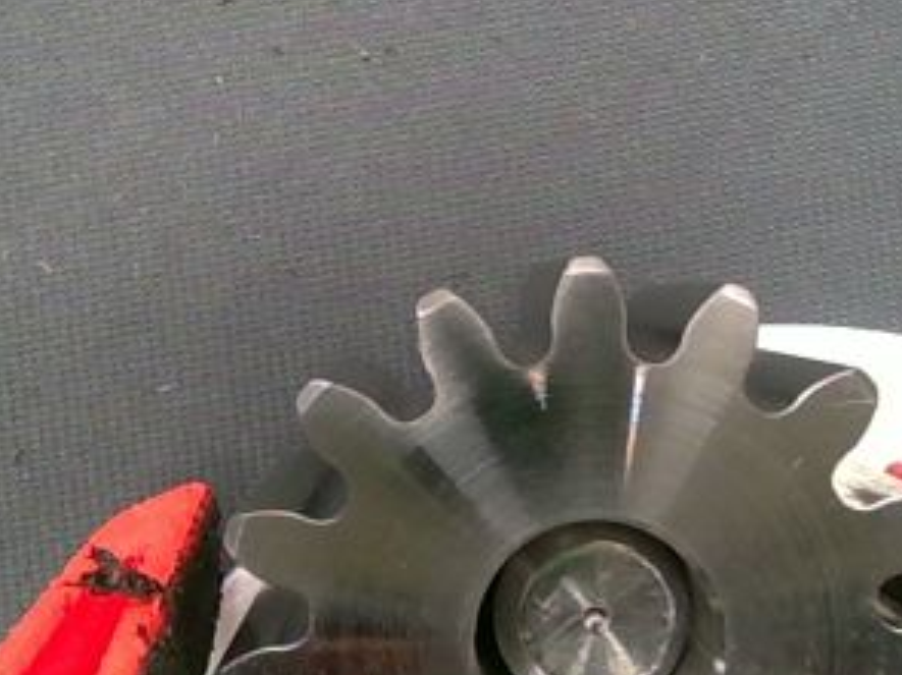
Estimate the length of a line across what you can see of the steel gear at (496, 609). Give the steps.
Physical size ≈ 4.2 cm
Edges: (258, 609), (888, 609)
Size in pixels = 888 − 258 = 630 px
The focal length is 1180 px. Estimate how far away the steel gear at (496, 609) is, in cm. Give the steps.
Depth = focal length × physical size ÷ size in pixels = 1180 × 4.2 ÷ 630 = 7.9 cm
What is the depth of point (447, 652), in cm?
7.6
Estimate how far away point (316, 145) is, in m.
0.119
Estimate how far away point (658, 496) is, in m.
0.076
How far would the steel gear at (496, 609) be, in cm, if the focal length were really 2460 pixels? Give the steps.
Depth = focal length × physical size ÷ size in pixels = 2460 × 4.2 ÷ 630 = 16.4 cm
